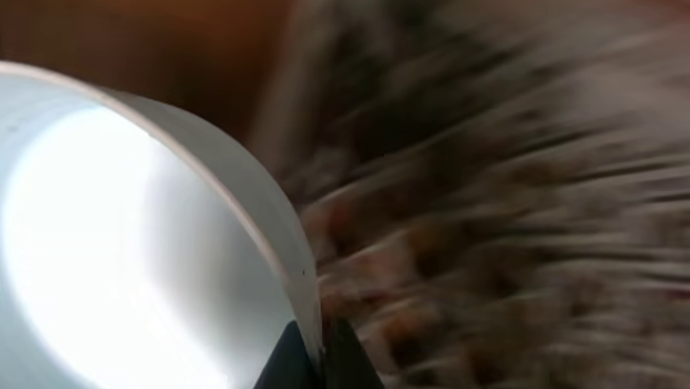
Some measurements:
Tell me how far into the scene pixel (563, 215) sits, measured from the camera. 0.340 m.
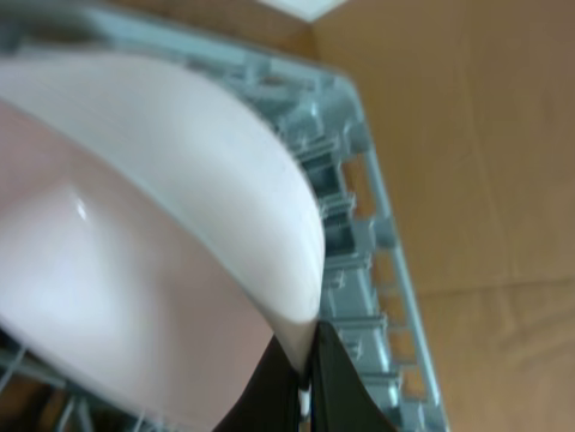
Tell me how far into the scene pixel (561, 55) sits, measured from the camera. 0.396 m.
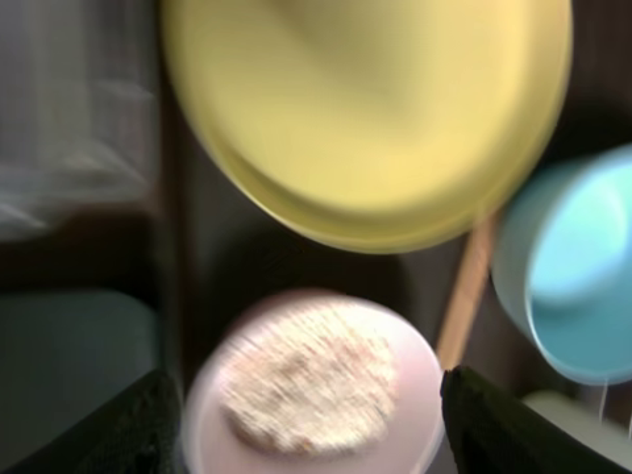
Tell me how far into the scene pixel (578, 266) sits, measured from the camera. 0.264 m.
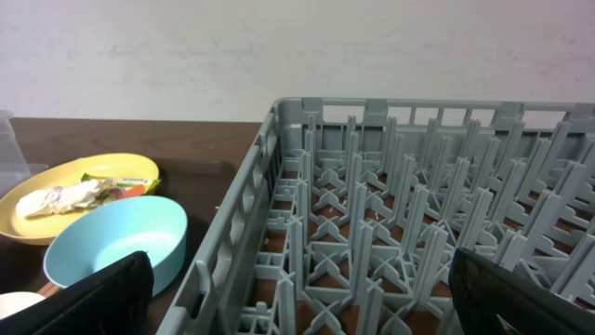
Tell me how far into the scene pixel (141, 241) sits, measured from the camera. 0.324 m.
